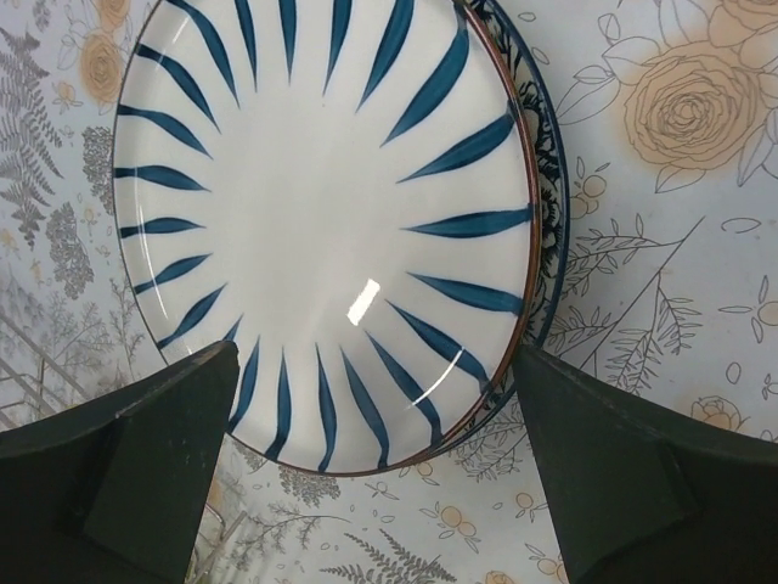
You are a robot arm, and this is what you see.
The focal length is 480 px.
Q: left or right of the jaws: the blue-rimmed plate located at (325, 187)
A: left
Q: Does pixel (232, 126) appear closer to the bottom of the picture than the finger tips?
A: no
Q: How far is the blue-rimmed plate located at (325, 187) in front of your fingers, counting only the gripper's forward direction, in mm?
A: 74 mm
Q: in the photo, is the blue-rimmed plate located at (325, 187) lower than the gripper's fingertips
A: no
